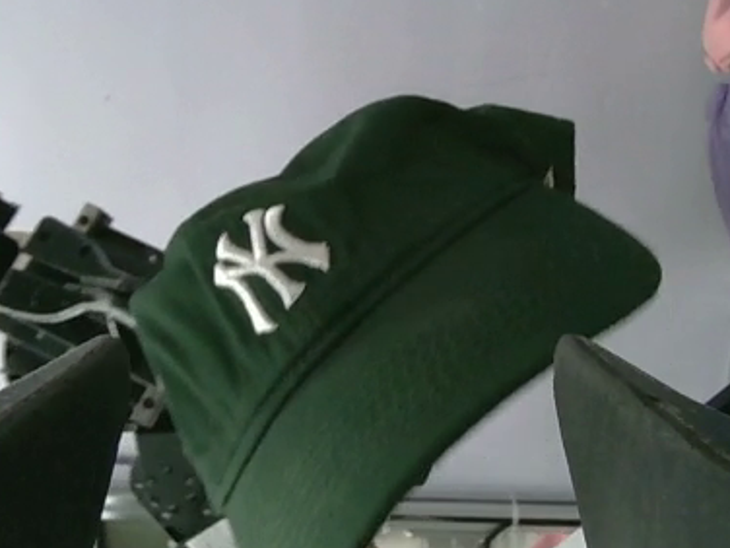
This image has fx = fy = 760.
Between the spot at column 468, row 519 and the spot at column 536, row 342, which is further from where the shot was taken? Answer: It's the spot at column 468, row 519.
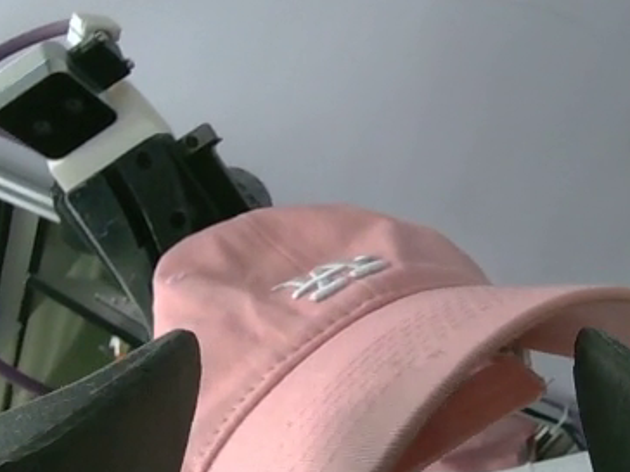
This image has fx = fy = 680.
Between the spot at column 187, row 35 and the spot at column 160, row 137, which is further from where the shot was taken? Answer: It's the spot at column 187, row 35.
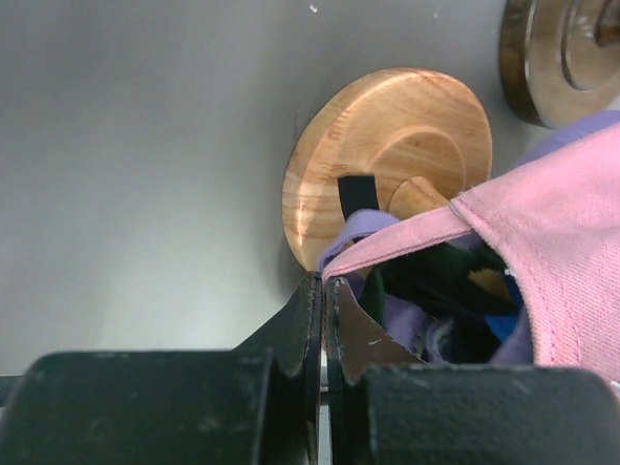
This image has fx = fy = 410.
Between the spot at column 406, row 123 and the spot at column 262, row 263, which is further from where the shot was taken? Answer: It's the spot at column 262, row 263.
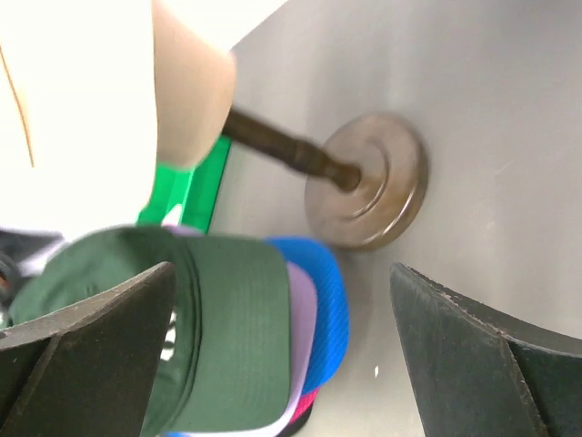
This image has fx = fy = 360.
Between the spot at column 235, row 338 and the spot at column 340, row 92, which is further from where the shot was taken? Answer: It's the spot at column 340, row 92.
